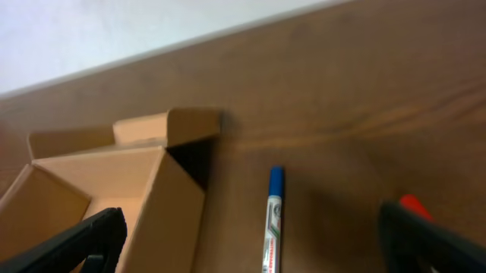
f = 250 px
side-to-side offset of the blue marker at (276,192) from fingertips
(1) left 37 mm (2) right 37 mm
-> (2) right 37 mm
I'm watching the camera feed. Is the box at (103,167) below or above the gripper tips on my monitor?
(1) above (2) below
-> (1) above
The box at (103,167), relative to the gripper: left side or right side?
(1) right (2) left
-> (2) left
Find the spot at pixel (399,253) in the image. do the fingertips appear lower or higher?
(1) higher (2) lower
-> (1) higher
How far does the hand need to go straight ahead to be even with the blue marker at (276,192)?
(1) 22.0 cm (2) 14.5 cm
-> (2) 14.5 cm
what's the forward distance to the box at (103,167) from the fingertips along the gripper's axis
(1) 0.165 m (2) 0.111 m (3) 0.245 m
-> (1) 0.165 m
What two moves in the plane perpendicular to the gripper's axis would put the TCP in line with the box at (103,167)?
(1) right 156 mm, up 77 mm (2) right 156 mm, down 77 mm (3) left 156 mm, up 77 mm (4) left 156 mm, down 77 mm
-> (4) left 156 mm, down 77 mm
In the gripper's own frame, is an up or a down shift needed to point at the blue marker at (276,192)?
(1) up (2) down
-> (2) down
